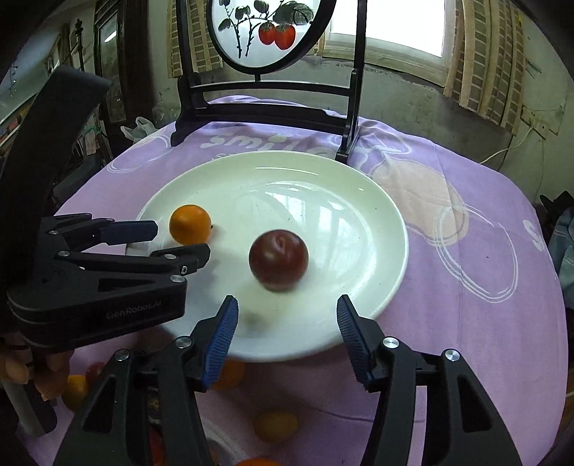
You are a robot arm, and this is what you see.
From the camera's viewpoint, is the loose fruit at (275, 426) closer in than the spot at (419, 360)? Reply YES or NO.
NO
which one is more distant the spot at (440, 262) or the spot at (455, 307)
Answer in a sentence.
Of the two, the spot at (440, 262) and the spot at (455, 307), the farther is the spot at (440, 262).
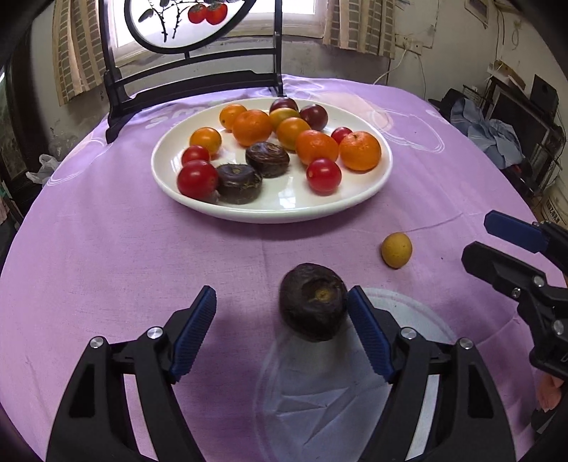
From the camera's viewpoint, is the white plate at (269, 213) closer in than the spot at (376, 126)? Reply YES or NO.
YES
which one is more distant the small yellow fruit at (397, 249) or the black-framed round screen at (191, 82)
Answer in a sentence.
Of the two, the small yellow fruit at (397, 249) and the black-framed round screen at (191, 82), the farther is the black-framed round screen.
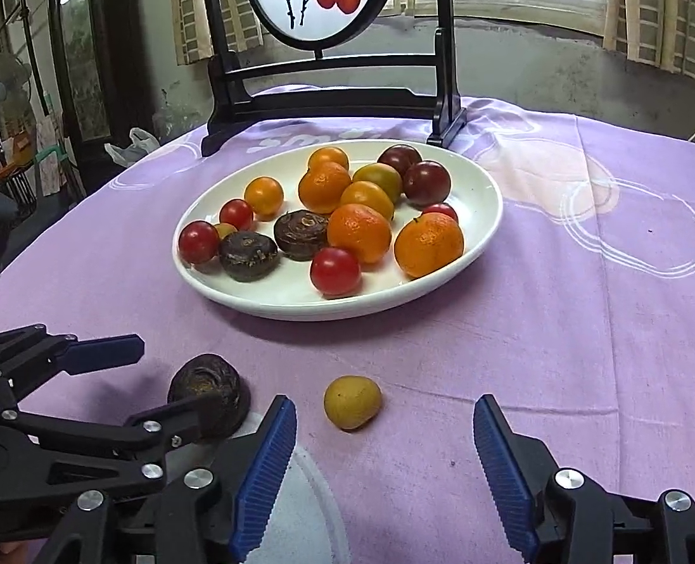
From the camera's viewpoint, is the spot at (619, 548) closer in than the white plate at (320, 309)? Reply YES or NO.
YES
which one is more distant the spot at (404, 26) or the purple tablecloth at (637, 349)
Answer in a sentence.
Of the two, the spot at (404, 26) and the purple tablecloth at (637, 349), the farther is the spot at (404, 26).
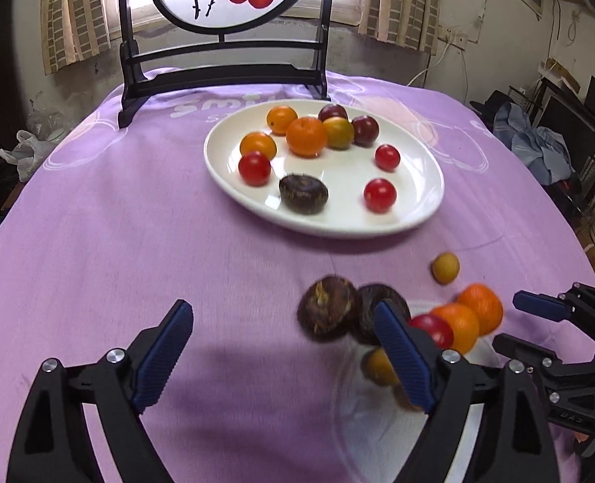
From the camera's viewpoint, is the dark brown fruit at (302, 193) closer in than the dark wooden stand at (224, 72)? Reply YES or NO.
YES
which one is more distant the spot at (345, 122) or the spot at (359, 259)
Answer in a sentence.
Of the two, the spot at (345, 122) and the spot at (359, 259), the farther is the spot at (345, 122).
